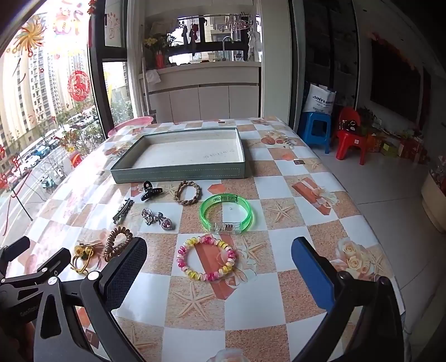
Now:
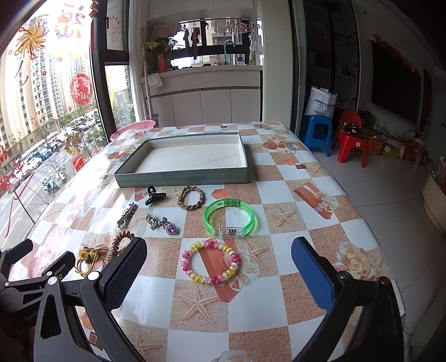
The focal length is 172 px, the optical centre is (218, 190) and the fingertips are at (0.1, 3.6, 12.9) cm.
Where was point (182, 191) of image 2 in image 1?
[178, 186]
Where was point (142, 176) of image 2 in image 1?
[138, 171]
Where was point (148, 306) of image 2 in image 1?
[143, 303]
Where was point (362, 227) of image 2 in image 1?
[362, 224]
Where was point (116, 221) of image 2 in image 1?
[112, 217]
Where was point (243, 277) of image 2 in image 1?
[240, 274]
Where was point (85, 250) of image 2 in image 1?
[81, 246]
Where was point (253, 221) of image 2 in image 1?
[250, 216]
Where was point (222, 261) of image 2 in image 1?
[218, 257]
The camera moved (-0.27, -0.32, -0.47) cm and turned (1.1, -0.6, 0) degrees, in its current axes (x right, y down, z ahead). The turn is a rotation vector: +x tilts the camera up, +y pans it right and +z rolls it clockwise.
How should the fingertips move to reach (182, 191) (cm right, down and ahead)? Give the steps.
Match in image 1: (178, 186)
Lens distortion: small
Corrected for the turn = (178, 186) rotated by (-1.1, 0.6, 0) degrees = (180, 189)
Parallax in x = 180 - 182 = -2 px, too small to triangulate
Depth by eye ~ 31.6 cm
Right of the camera = (x - centre x) * depth / focal length = (182 - 218) * 31.6 / 172 = -6.6 cm
Down from the camera = (y - centre y) * depth / focal length = (191 - 190) * 31.6 / 172 = 0.2 cm
From the fingertips = (right, down, depth) - fingertips = (-6.6, 0.2, 31.6) - (0.1, 3.6, 12.9) = (-6.7, -3.4, 18.7) cm
Between the fingers? no
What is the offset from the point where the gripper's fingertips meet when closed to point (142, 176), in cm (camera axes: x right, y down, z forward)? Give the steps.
Match in image 1: (138, 171)
Lens distortion: small
Corrected for the turn = (138, 171) rotated by (-1.1, 0.6, 0) degrees = (140, 174)
Parallax in x = 140 - 142 = -2 px, too small to triangulate
Depth by eye ~ 33.0 cm
Right of the camera ~ -15.7 cm
Down from the camera ~ -2.9 cm
From the fingertips = (right, down, depth) - fingertips = (-15.7, -2.9, 33.0) - (0.1, 3.6, 12.9) = (-15.8, -6.5, 20.1) cm
Between the fingers? no
